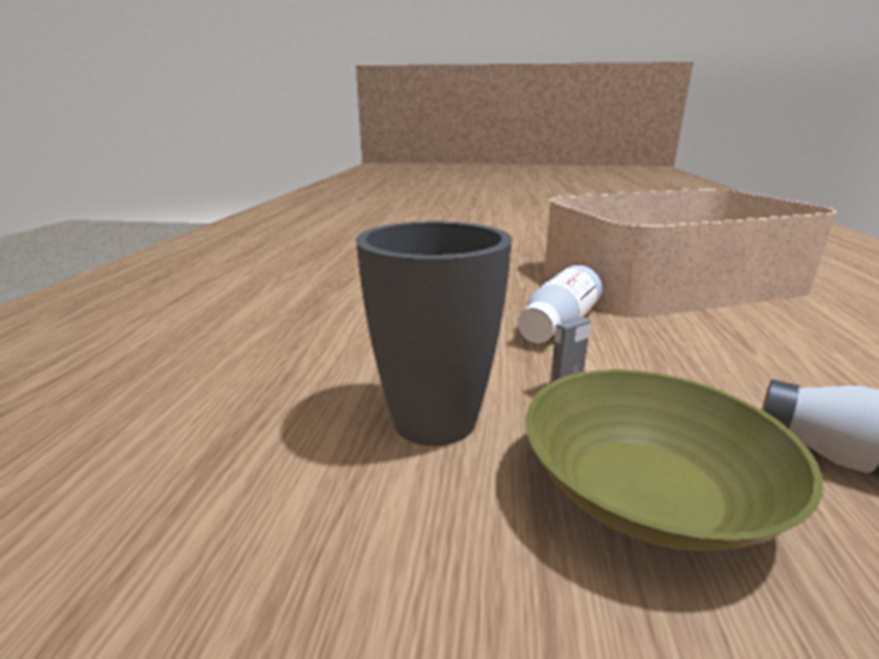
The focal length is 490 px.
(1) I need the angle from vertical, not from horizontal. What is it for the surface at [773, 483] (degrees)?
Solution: 38
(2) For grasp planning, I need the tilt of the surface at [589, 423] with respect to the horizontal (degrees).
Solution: 44
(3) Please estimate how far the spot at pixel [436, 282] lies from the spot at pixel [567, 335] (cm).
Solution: 12.1
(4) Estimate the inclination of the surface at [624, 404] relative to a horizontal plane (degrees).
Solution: 51
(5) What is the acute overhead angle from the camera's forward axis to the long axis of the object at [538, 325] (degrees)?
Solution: 33
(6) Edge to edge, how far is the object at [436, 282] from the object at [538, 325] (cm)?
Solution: 9.1
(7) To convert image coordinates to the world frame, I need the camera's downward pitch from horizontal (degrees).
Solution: 24
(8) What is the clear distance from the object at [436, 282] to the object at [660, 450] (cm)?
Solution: 2.8
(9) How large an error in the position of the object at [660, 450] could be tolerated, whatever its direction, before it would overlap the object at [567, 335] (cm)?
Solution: 2.7
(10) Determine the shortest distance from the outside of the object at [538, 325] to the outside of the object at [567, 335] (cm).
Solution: 4.6
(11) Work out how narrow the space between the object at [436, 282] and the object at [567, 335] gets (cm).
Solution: 4.8
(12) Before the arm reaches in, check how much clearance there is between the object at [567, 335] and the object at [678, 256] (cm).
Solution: 14.5
